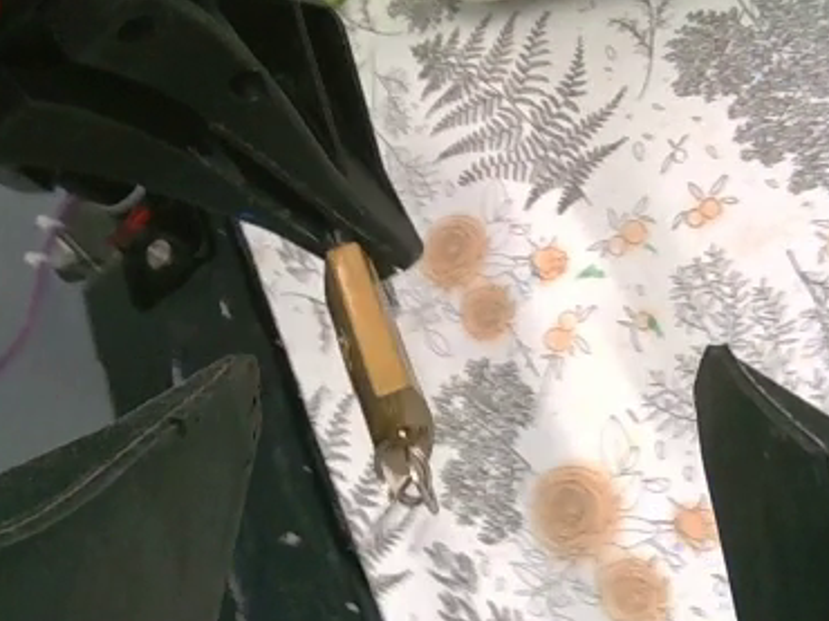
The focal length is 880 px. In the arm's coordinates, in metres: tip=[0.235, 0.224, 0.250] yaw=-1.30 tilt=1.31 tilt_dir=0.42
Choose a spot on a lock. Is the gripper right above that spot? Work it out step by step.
Lock: at (366, 341)
Spot straight below the gripper: (782, 518)
Error right in the picture ≈ -0.057 m
Error up in the picture ≈ 0.026 m
Picture right, in the arm's axes = (cos(yaw), sin(yaw)) = (cos(-1.30), sin(-1.30)) = (0.267, -0.964)
Picture up, in the arm's axes = (-sin(yaw), cos(yaw)) = (0.964, 0.267)
Move = error right · picture right + error up · picture up = -0.057 · (0.267, -0.964) + 0.026 · (0.964, 0.267) = (0.010, 0.062) m
Target = tip + move = (0.235, 0.224) + (0.010, 0.062) = (0.245, 0.286) m
Length of the move = √(0.010² + 0.062²) = 0.063 m
Lined up (within 0.02 m)? 0.063 ≥ 0.02, so no
